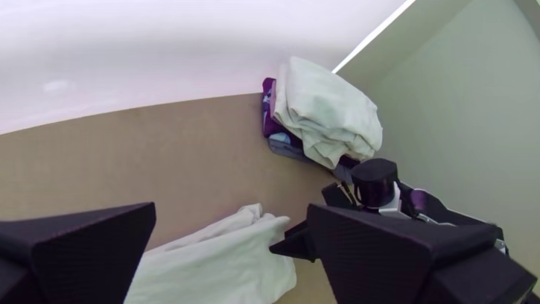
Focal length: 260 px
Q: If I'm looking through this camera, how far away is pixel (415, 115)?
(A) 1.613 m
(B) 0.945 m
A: A
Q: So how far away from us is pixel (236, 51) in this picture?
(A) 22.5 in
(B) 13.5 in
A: A
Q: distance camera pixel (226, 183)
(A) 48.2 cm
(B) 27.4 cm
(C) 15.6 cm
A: A
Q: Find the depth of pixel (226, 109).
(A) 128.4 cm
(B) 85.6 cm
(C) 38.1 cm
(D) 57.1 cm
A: D
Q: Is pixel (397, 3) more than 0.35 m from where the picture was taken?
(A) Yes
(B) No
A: A
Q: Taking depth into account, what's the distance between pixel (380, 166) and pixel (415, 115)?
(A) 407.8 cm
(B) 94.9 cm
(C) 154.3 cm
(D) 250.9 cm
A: C
